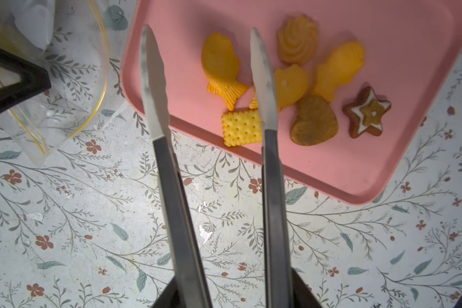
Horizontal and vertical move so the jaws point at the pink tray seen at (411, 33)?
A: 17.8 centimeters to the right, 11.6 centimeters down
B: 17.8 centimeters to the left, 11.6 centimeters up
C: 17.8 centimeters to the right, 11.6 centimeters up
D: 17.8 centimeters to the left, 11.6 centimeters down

C: 17.8 centimeters to the right, 11.6 centimeters up

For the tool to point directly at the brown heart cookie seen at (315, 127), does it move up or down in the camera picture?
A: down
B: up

B: up

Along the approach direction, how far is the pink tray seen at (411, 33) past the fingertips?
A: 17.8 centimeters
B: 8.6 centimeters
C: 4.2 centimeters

A: 17.8 centimeters

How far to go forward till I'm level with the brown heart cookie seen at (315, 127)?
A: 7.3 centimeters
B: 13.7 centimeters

B: 13.7 centimeters

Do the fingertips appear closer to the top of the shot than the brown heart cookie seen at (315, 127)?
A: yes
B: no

B: no

